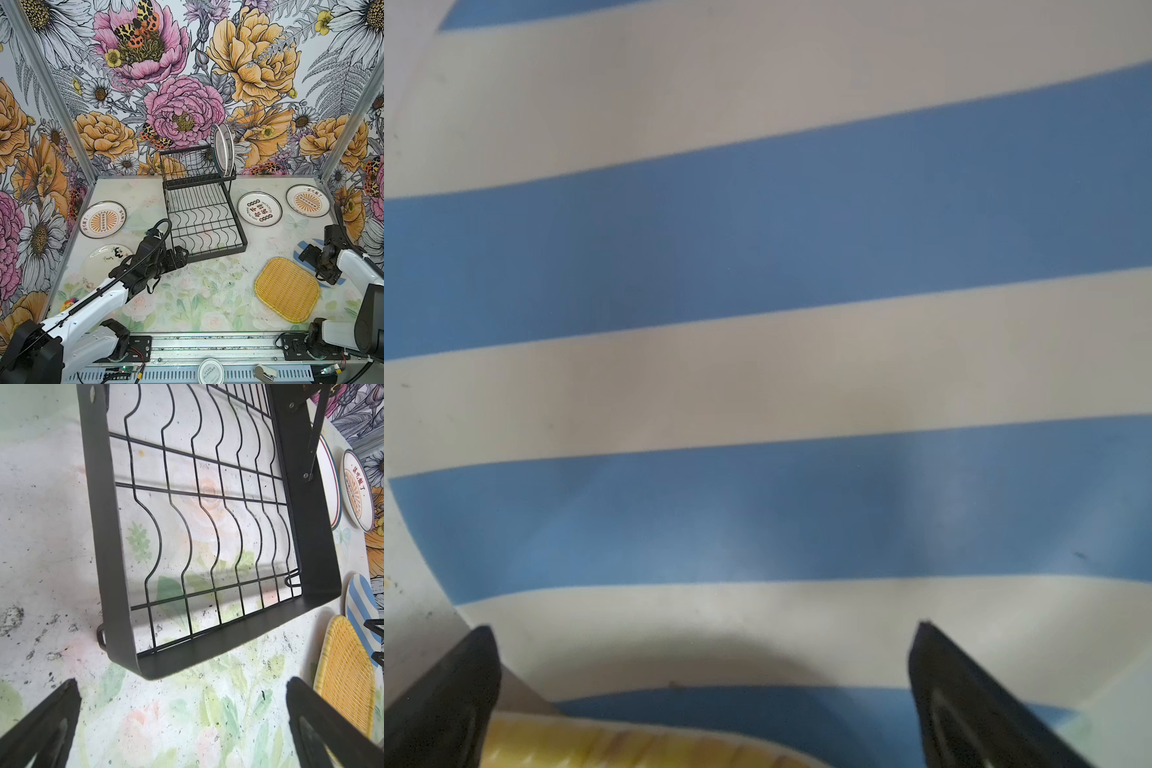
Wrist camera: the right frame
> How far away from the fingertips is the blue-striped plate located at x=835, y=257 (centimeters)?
Approximately 8.7 centimeters.
